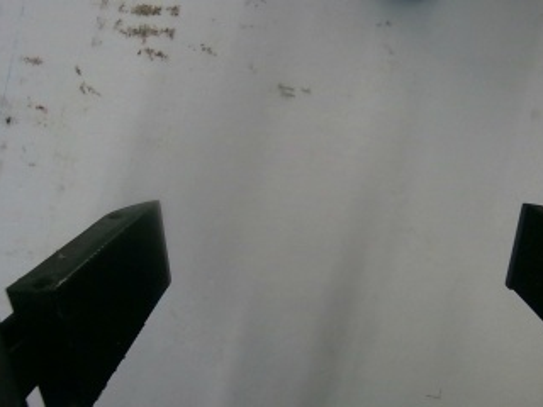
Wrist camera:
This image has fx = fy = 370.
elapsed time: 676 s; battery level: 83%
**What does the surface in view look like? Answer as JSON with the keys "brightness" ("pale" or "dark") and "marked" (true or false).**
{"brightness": "pale", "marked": true}

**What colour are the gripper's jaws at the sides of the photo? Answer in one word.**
Black

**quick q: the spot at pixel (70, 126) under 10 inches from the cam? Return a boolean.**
true

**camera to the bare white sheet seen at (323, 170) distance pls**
7.0 inches

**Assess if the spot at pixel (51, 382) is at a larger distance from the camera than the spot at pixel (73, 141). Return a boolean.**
false

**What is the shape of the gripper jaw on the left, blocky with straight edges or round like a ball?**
The left jaw is blocky with straight edges.

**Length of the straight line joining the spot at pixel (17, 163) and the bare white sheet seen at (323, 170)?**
5.9 inches

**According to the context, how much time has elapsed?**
The elapsed time is 676 s.

